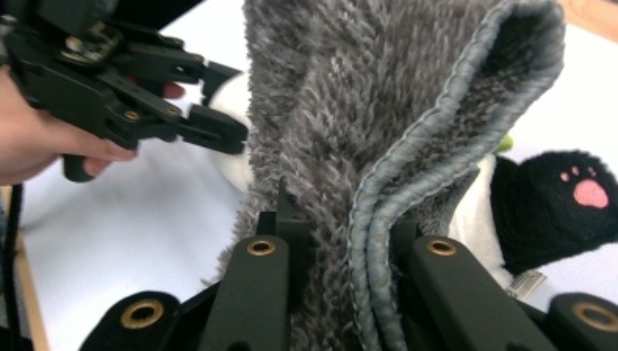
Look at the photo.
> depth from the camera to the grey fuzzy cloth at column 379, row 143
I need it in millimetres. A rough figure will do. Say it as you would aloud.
Eighty-nine millimetres
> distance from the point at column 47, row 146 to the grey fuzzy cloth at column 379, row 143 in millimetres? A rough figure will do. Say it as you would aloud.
Two hundred six millimetres
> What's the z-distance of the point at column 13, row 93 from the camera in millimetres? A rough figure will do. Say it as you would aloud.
One hundred seventy-nine millimetres
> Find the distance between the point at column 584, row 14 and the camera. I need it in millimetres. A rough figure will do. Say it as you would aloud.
Three hundred four millimetres
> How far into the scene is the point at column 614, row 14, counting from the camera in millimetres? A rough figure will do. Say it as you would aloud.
Two hundred ninety-eight millimetres
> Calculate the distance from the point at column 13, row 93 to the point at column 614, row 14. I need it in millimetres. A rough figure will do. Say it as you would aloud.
Four hundred fifty millimetres
